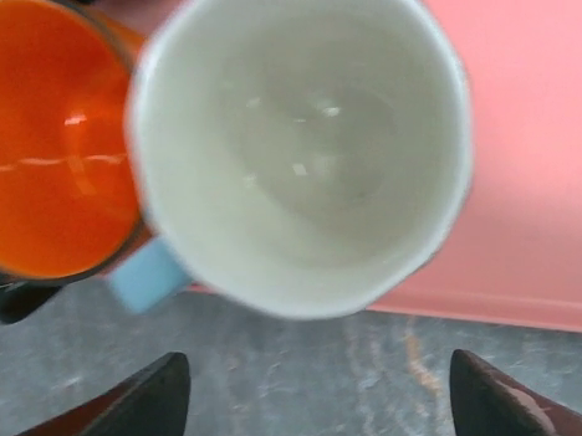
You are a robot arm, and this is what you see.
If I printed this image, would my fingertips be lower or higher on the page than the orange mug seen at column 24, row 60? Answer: Lower.
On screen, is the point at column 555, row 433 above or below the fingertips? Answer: Below.
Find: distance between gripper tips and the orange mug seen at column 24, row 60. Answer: About 6.1 inches.
